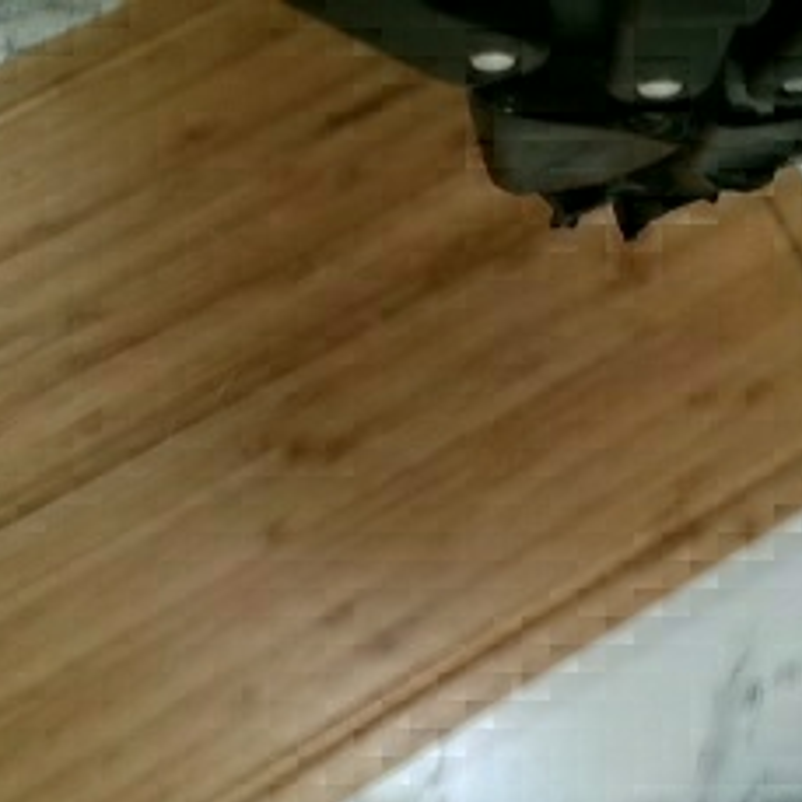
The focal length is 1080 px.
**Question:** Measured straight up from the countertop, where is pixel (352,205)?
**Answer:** It's 0.6 inches up.

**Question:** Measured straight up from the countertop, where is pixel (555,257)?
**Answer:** It's 0.6 inches up.

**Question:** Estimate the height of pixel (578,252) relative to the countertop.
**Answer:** Its height is 0.6 inches.

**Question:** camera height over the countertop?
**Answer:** It's 15.2 inches up.

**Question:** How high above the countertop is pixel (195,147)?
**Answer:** Its height is 0.6 inches.

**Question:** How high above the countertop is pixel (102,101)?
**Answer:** Its height is 0.6 inches.

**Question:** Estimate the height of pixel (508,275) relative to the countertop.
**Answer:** Its height is 0.6 inches.

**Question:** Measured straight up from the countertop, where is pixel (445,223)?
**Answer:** It's 0.6 inches up.

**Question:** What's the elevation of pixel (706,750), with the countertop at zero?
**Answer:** Its height is 0.0 inches.

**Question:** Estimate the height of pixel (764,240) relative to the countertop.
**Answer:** Its height is 0.7 inches.

